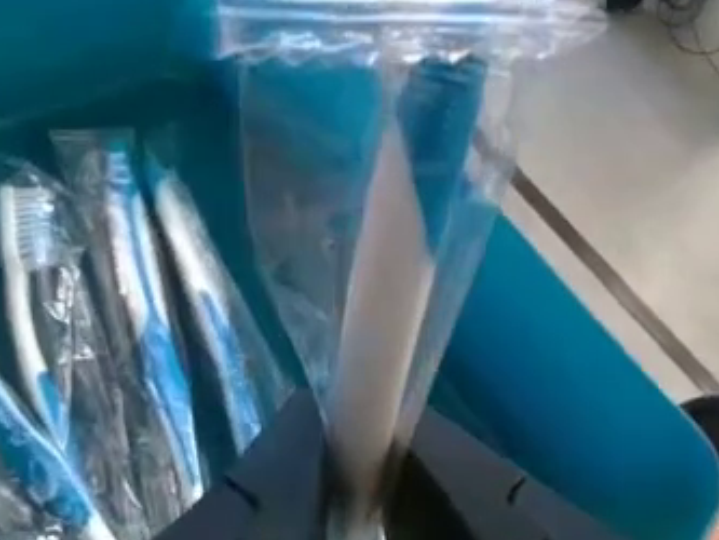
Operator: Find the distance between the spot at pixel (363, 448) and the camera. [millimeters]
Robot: 83 millimeters
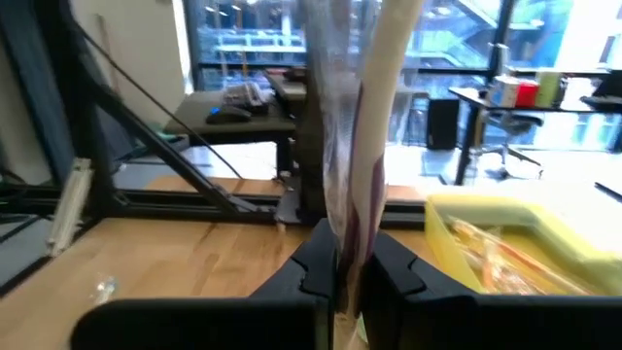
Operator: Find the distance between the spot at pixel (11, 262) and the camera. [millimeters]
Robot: 426 millimeters
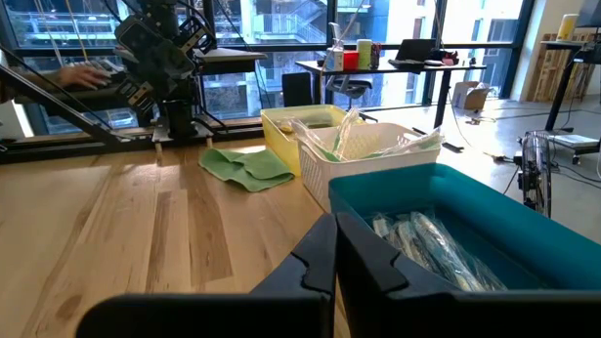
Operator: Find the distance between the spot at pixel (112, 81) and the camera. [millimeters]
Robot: 1036 millimeters
